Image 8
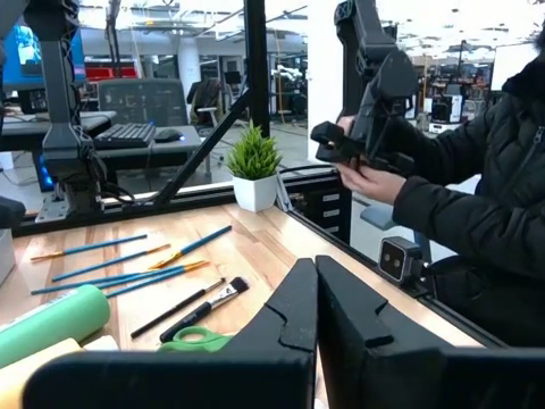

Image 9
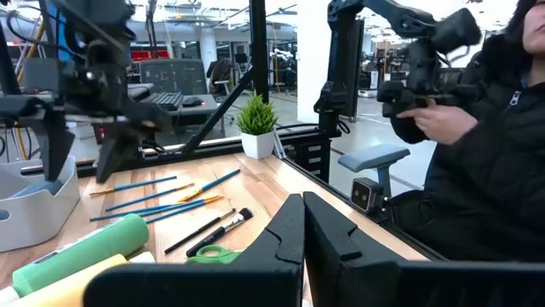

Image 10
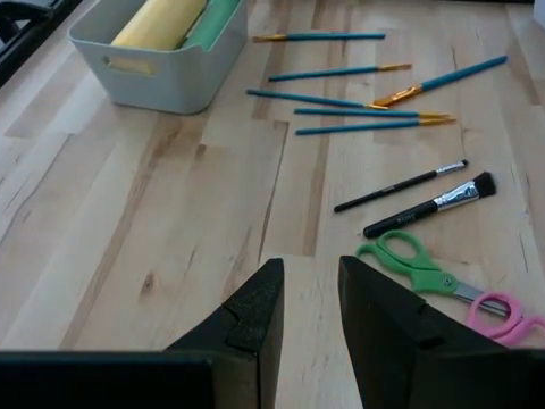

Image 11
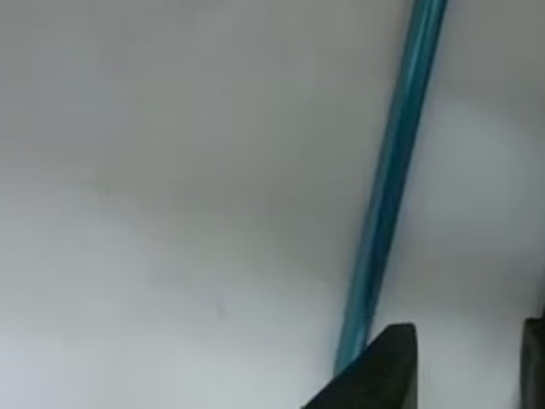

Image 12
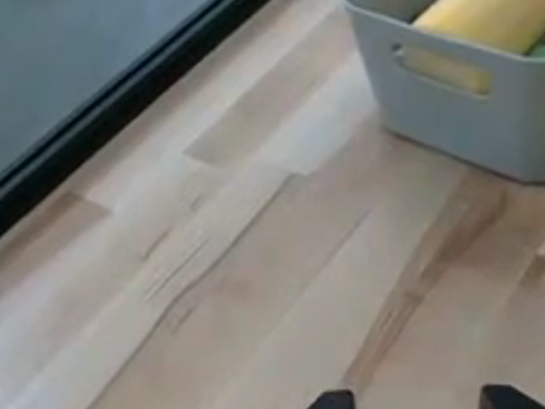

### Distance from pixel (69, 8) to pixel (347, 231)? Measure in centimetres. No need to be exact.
Straight line: 236 cm.

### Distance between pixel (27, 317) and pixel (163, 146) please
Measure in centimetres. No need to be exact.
~14 cm

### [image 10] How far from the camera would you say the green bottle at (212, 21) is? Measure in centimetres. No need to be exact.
Maybe 42 cm.

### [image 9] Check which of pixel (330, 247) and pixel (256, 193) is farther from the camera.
It's pixel (256, 193).

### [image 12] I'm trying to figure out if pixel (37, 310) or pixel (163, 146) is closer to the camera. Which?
That's pixel (37, 310).

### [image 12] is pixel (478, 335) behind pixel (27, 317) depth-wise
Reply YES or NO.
NO

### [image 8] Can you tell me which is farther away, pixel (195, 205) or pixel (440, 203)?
pixel (195, 205)

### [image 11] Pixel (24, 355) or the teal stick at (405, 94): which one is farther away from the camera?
The farther one is pixel (24, 355).

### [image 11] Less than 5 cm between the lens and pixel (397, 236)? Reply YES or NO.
NO

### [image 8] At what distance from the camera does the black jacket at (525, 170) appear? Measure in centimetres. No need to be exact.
Roughly 51 cm from the viewpoint.

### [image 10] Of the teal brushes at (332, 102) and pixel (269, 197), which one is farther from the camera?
I think the teal brushes at (332, 102).

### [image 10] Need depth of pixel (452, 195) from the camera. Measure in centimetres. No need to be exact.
Approximately 32 cm.

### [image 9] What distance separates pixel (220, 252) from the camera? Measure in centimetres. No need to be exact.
Roughly 38 cm from the viewpoint.

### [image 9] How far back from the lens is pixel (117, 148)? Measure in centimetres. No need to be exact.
About 34 cm.

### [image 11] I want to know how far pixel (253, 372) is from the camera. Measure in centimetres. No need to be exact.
Roughly 14 cm.

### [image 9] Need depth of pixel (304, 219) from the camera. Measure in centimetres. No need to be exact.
It's roughly 8 cm from the lens.

